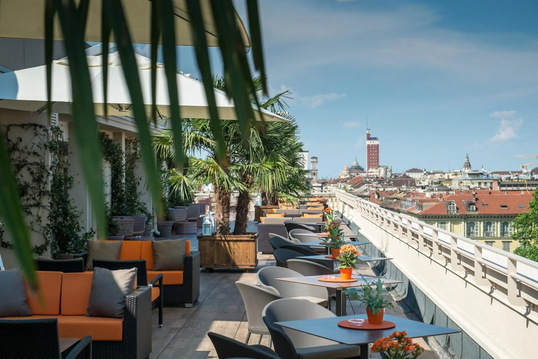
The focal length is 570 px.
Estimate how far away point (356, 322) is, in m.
4.145
